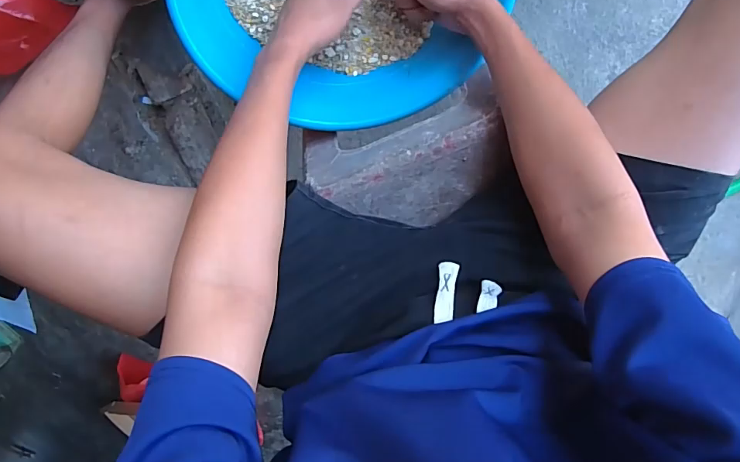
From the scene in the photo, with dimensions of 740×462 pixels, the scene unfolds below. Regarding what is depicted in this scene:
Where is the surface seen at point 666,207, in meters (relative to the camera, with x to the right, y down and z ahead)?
(0.250, -0.019, 0.345)

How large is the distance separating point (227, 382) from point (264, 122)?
21.7cm

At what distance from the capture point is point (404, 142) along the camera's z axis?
0.486 metres

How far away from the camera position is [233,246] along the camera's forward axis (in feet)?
1.072

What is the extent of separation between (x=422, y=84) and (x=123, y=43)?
0.585 m

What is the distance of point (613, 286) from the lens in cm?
25.6

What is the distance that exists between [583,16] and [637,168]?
592mm

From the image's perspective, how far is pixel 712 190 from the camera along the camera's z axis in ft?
1.090

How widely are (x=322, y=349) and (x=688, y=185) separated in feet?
1.113

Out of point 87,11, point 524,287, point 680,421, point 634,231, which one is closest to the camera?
point 680,421

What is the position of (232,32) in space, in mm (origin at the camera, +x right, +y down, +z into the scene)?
(-173, -246, 541)

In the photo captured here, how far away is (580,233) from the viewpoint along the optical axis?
1.011 ft

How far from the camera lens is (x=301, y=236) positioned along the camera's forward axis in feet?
1.373

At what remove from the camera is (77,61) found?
44.6 centimetres

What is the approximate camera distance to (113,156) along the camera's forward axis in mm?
913

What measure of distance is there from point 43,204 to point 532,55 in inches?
17.34

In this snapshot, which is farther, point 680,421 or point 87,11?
point 87,11

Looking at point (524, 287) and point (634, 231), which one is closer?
point (634, 231)

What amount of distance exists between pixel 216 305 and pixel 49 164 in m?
0.213

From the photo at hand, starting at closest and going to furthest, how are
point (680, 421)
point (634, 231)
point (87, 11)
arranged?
point (680, 421) < point (634, 231) < point (87, 11)

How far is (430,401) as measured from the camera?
274 mm

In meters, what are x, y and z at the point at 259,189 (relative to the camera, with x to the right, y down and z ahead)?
(-0.086, -0.032, 0.362)
